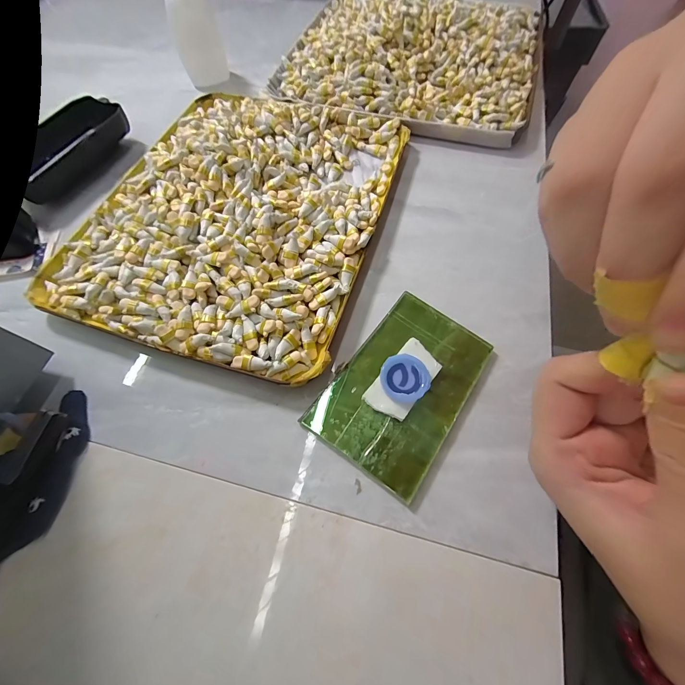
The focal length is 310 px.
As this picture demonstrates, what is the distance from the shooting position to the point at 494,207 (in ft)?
0.785

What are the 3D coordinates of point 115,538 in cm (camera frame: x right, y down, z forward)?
(-11.1, 9.6, 15.3)

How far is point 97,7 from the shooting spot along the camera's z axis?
40.1 centimetres

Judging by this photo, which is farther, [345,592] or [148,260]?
[148,260]

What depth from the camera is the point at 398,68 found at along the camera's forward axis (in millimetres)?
291

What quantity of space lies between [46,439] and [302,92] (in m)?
0.327

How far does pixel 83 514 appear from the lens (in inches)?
6.25

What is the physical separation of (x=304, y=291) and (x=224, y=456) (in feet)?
0.339

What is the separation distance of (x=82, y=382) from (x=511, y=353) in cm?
25.7

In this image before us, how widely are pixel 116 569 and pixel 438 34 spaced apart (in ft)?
1.554

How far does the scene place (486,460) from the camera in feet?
0.530

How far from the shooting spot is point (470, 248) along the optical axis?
8.82 inches

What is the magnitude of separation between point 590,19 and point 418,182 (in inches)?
59.06

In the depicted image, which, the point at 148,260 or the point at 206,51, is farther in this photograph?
the point at 206,51

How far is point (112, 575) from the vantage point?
145 mm

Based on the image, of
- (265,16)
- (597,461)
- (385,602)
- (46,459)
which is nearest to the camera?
(597,461)

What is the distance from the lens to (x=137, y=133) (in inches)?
11.29

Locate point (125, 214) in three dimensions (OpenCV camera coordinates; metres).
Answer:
(-0.153, -0.090, 0.220)

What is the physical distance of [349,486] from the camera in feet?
0.523

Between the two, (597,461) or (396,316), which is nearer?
(597,461)

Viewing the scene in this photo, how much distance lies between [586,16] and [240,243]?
5.321 feet

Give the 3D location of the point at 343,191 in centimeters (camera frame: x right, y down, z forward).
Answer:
(0.1, -11.5, 23.8)

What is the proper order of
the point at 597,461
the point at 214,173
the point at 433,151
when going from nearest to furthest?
the point at 597,461, the point at 214,173, the point at 433,151
